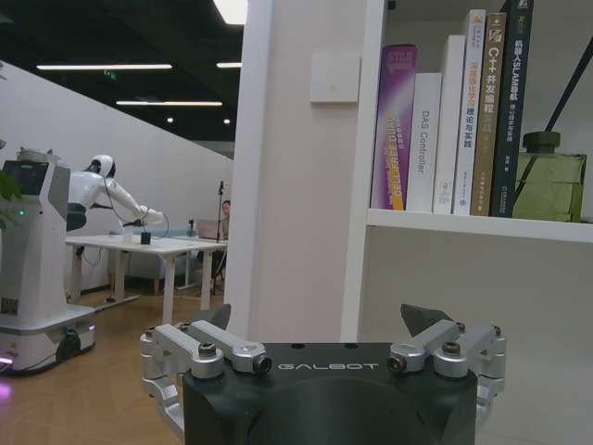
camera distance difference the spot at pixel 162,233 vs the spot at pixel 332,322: 327 cm
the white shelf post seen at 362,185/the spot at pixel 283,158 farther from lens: the spot at pixel 283,158
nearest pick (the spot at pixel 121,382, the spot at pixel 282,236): the spot at pixel 282,236
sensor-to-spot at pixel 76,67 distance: 605 cm
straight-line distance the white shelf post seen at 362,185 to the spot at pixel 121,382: 223 cm
